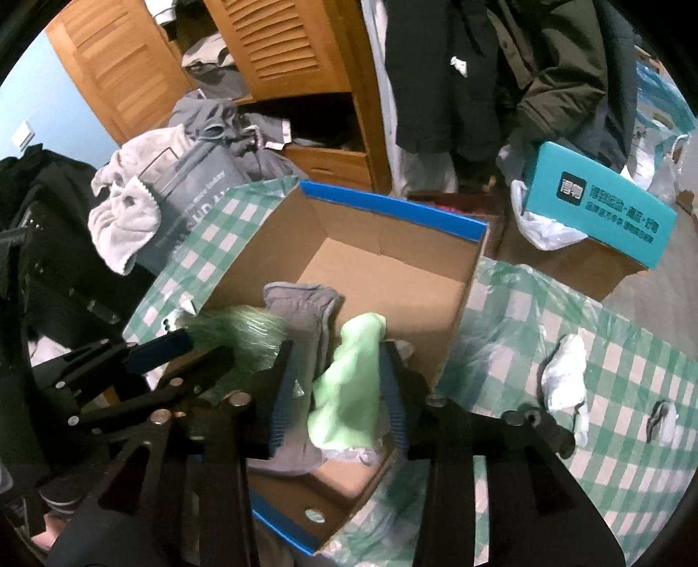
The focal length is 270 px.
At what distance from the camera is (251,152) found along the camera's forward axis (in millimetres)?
847

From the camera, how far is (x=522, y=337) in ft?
0.787

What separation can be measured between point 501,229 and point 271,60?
30.59 inches

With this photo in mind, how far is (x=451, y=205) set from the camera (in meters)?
0.683

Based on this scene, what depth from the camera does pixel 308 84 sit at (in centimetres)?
58.1

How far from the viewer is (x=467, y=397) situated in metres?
0.231

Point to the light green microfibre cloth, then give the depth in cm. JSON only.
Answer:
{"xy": [349, 384], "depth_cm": 24.4}

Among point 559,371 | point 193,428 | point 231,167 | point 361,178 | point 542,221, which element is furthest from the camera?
point 361,178

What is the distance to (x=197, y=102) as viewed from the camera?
2.068 feet

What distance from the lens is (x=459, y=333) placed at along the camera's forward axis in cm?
27.7

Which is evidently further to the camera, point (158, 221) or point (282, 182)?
point (282, 182)

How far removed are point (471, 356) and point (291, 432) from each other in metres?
0.199

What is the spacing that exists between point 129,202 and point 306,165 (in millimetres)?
642

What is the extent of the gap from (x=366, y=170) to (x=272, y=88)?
399mm

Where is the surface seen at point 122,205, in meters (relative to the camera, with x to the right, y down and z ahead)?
(-0.445, -0.158, 0.407)

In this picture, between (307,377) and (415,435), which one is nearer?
(415,435)

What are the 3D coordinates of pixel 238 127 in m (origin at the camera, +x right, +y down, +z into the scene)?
(-0.347, -0.542, 0.784)

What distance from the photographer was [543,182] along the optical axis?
0.332 m

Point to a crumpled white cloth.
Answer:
[565, 375]
